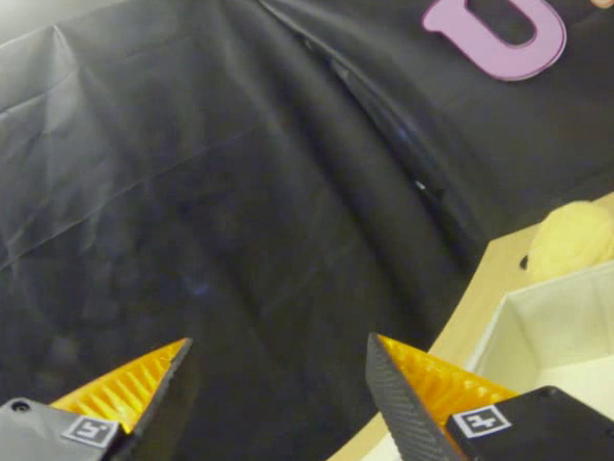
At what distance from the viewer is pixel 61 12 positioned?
2.533 ft

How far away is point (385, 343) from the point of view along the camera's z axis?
0.452 feet

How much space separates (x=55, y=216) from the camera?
58.7cm

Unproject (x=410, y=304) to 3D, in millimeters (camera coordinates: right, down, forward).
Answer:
(274, 227, 857)

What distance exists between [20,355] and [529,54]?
4.441 feet

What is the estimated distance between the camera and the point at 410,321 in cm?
84.4

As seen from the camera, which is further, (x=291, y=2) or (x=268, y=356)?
(x=291, y=2)

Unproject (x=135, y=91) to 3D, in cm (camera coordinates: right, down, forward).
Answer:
(-44.1, -40.7, 73.0)

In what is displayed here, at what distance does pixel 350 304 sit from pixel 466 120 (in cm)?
61.8

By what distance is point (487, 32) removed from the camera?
59.6 cm

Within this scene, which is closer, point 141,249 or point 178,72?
point 141,249

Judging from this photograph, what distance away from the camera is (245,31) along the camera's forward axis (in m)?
0.92

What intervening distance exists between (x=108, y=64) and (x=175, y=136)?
0.35 m

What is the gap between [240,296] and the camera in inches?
27.43

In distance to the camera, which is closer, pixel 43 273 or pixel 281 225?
pixel 43 273

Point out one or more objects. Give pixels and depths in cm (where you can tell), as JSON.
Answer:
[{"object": "yellow plush toy", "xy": [571, 239], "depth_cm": 37.5}, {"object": "storage box", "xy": [597, 332]}]

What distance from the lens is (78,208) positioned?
0.61 m

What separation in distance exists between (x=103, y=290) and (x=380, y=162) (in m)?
0.77
